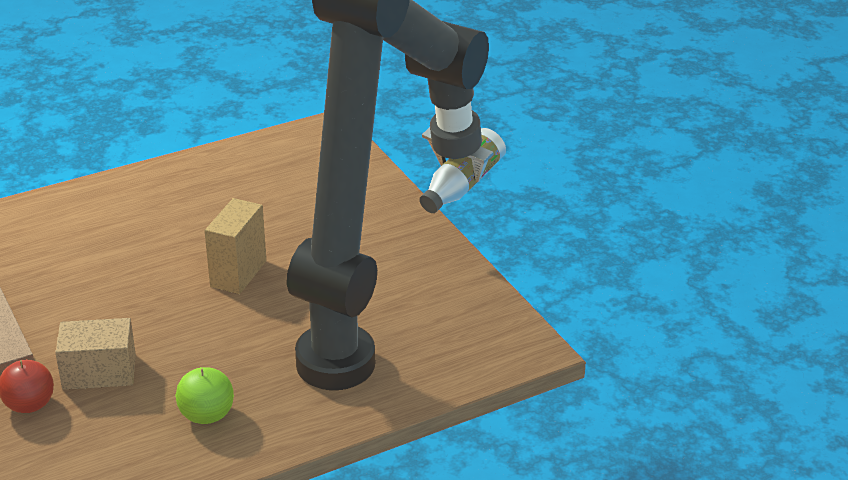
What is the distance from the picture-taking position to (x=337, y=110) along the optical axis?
1.65 meters

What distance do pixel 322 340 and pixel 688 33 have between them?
2.42 meters

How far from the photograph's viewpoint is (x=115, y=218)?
2104mm

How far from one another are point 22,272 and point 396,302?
512 mm

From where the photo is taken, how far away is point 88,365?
1788 millimetres

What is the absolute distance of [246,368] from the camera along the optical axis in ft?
6.04

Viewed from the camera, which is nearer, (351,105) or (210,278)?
(351,105)

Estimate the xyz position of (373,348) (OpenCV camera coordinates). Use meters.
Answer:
(-0.062, 0.134, 1.824)

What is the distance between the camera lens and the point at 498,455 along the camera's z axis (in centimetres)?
264.6

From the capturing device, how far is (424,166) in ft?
11.21

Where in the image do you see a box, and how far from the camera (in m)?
[95,353], 1.778 m

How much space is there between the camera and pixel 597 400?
2.77 m

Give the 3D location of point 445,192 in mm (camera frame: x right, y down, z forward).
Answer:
(29, -64, 1983)

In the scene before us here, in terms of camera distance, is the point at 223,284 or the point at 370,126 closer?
the point at 370,126

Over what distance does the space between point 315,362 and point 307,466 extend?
0.469ft

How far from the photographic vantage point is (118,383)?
1.81m

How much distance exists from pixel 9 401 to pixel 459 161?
668mm

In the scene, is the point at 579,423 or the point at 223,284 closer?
the point at 223,284
